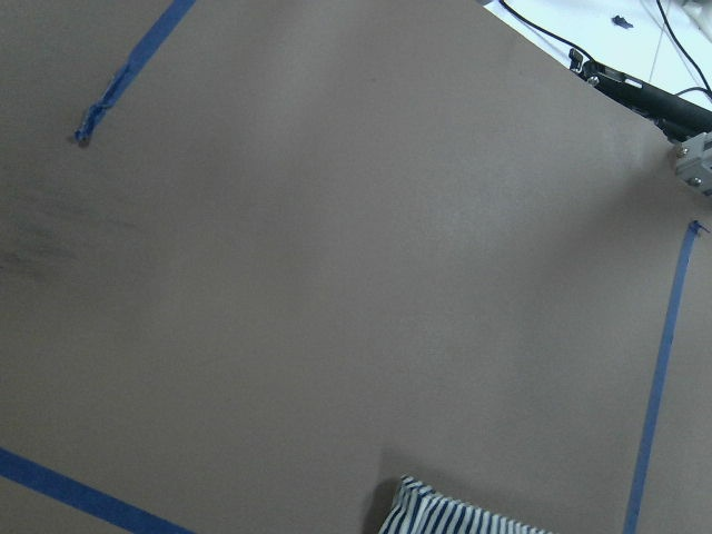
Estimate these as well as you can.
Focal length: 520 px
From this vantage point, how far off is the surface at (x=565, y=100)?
The surface at (x=565, y=100) sits about 40.0 centimeters away.
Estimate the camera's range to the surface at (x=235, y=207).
29.1 centimeters or so.
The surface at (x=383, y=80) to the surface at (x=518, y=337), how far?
Close to 19.2 centimeters.
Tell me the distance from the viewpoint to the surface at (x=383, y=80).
About 34.7 centimeters from the camera.
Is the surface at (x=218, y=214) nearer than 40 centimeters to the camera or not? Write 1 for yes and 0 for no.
1
